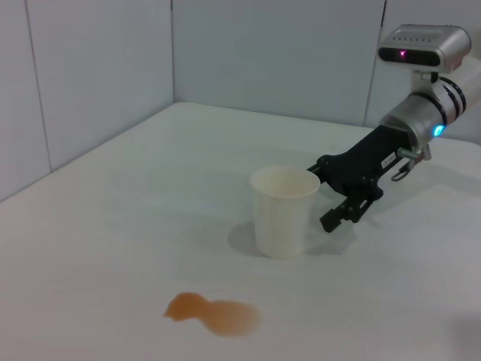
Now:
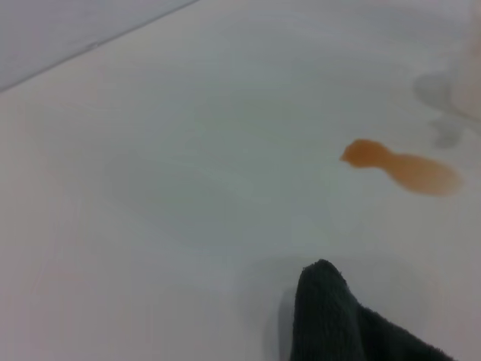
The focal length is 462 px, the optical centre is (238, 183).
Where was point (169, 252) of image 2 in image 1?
out of view
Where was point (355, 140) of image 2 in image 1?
[178, 295]
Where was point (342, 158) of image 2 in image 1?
[165, 314]
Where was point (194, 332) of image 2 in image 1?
out of view
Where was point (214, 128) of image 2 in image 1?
[50, 304]
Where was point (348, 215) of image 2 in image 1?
out of view
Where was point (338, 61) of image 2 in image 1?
[168, 220]
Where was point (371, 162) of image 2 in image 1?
[190, 313]
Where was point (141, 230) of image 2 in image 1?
out of view
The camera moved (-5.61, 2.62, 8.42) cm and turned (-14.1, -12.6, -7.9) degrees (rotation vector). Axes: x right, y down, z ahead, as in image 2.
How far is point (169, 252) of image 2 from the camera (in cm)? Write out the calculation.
Same point in image 1: out of view, so can't triangulate
Depth ≈ 26.9 cm
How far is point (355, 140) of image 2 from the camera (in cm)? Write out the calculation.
Same point in image 1: (178, 295)
Lens distortion: small
With the camera's turn undone = (178, 295) rotated by (14.1, 12.6, 7.9) degrees = (274, 177)
Parallax in x = 274 - 355 = -81 px
Pixels from centre = 274 - 238 = 36 px
Depth = (focal length * move right - pixels from centre * move ahead) / parallax = (462 * (-5.61) - 36 * 8.42) / (-81) = (-2591.82 - 303.12) / (-81) = -2894.94 / (-81) = 35.7 cm
